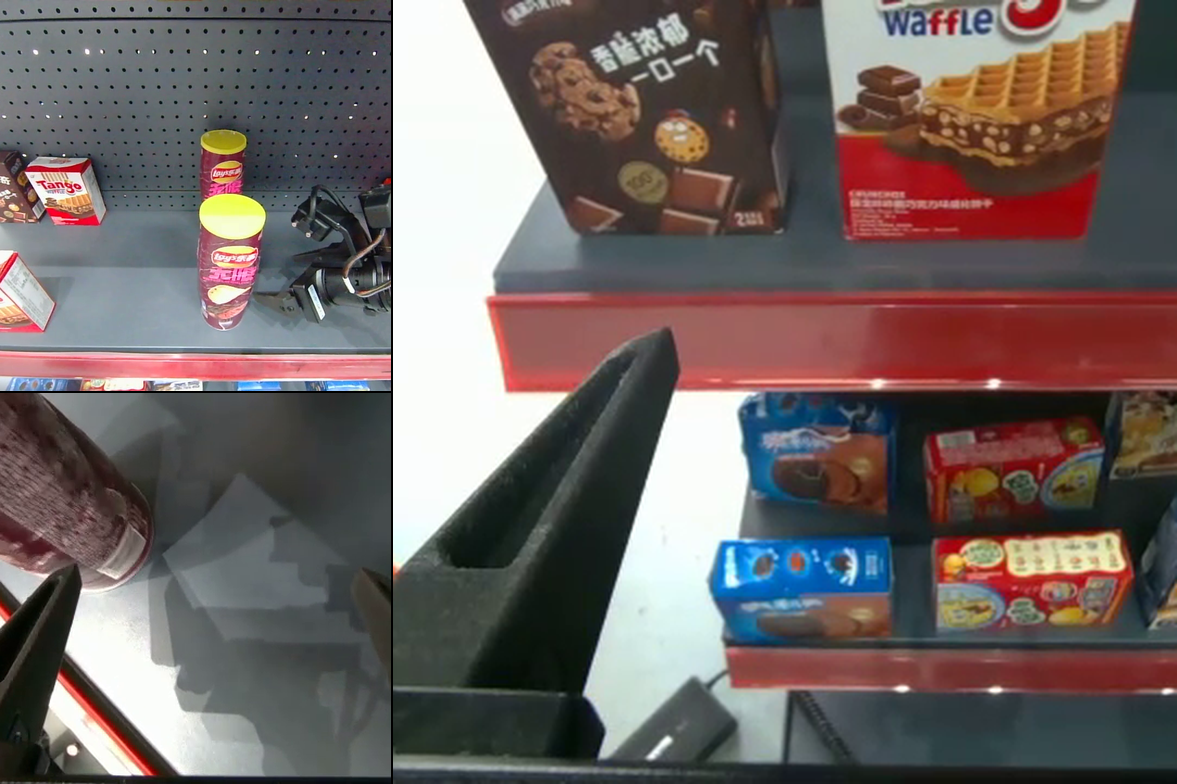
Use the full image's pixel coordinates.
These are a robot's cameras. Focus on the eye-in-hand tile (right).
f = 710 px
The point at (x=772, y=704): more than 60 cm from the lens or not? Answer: yes
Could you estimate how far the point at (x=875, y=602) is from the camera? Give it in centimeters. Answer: 49.8 cm
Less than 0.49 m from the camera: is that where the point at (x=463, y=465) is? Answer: no
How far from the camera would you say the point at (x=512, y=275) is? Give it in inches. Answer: 10.6 in
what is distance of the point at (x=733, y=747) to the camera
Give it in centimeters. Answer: 85.9 cm
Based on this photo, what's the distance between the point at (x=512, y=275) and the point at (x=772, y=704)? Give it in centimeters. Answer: 75.3 cm
